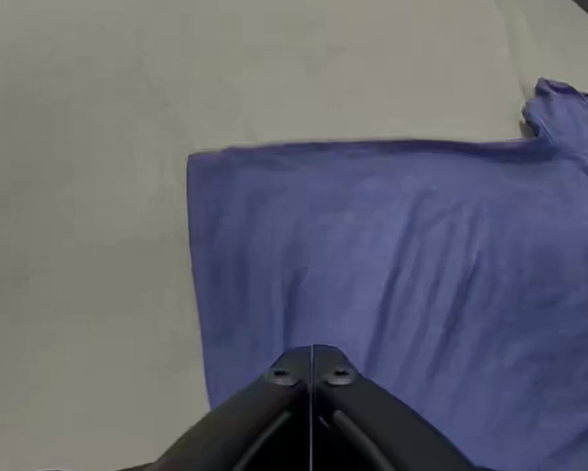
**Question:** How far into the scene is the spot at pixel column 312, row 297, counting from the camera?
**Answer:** Estimated at 28.7 cm.

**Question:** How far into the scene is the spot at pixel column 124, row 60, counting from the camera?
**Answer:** Estimated at 40.7 cm.

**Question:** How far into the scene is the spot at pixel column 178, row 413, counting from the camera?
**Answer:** Estimated at 23.4 cm.

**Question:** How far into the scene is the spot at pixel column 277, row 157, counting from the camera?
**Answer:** Estimated at 35.1 cm.

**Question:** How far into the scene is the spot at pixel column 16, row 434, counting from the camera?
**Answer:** Estimated at 20.4 cm.

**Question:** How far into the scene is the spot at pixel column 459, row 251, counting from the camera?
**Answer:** Estimated at 31.3 cm.

